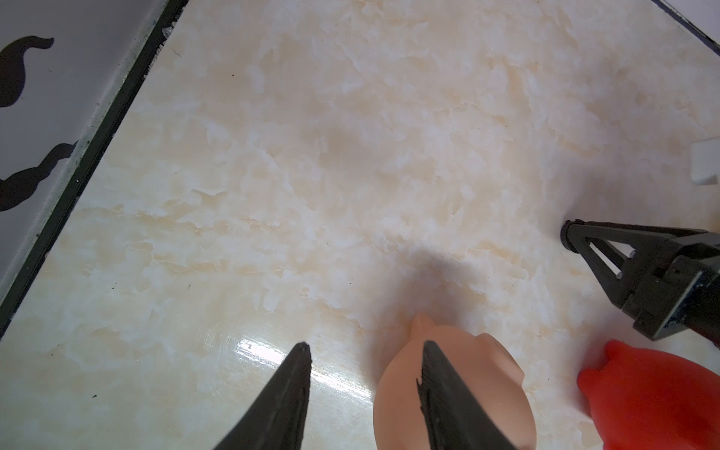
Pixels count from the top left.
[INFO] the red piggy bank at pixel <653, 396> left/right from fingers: Right: 25.6 centimetres.
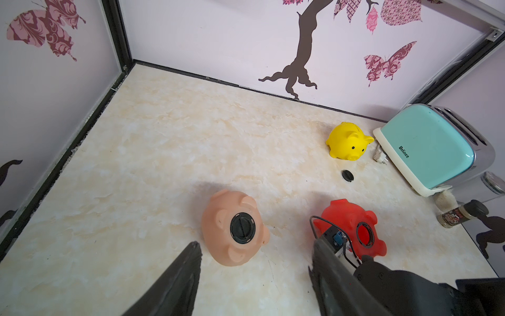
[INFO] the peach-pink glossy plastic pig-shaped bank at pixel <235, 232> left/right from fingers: Left: 2.9 centimetres.
